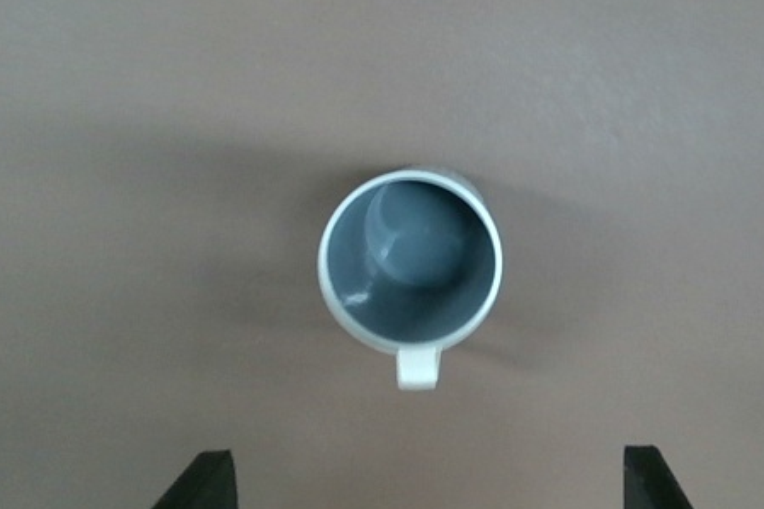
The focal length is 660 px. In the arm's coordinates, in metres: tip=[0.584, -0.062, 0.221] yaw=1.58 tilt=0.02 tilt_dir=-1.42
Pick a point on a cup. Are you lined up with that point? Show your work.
Cup: at (412, 263)
Going straight down, the gripper lands at: (457, 288)
Offset right in the picture ≈ -0.027 m
Offset up in the picture ≈ 0.011 m
Picture right, in the arm's axes = (cos(yaw), sin(yaw)) = (cos(1.58), sin(1.58)) = (-0.009, 1.000)
Picture up, in the arm's axes = (-sin(yaw), cos(yaw)) = (-1.000, -0.009)
Move = offset right × picture right + offset up × picture up = -0.027 × (-0.009, 1.000) + 0.011 × (-1.000, -0.009) = (-0.011, -0.027) m
New position = tip + move = (0.584, -0.062) + (-0.011, -0.027) = (0.573, -0.089) m
Distance to move = √((-0.011)² + (-0.027)²) = 0.029 m
Lined up (within 0.02 m)? 0.029 ≥ 0.02, so no
